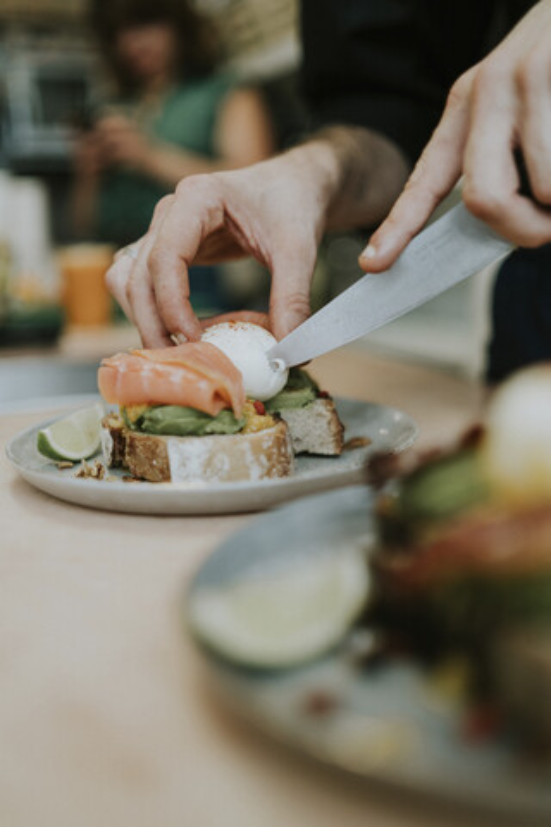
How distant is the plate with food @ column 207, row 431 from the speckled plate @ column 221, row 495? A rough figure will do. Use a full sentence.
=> From the speckled plate @ column 221, row 495 to the plate with food @ column 207, row 431 it is 8 cm.
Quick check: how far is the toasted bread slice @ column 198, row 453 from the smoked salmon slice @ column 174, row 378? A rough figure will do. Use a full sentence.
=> The Euclidean distance from the toasted bread slice @ column 198, row 453 to the smoked salmon slice @ column 174, row 378 measures 4 cm.
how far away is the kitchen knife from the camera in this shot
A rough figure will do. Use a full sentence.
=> From the look of it, the kitchen knife is 74 cm from the camera.
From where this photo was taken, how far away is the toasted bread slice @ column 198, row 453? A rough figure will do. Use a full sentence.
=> Along the camera's viewing axis, the toasted bread slice @ column 198, row 453 is 69 cm out.
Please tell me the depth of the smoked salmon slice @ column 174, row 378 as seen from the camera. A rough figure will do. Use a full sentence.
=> Seen from the camera, the smoked salmon slice @ column 174, row 378 lies at a depth of 69 cm.
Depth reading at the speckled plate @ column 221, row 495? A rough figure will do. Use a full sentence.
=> The speckled plate @ column 221, row 495 appears at a camera distance of 63 cm.
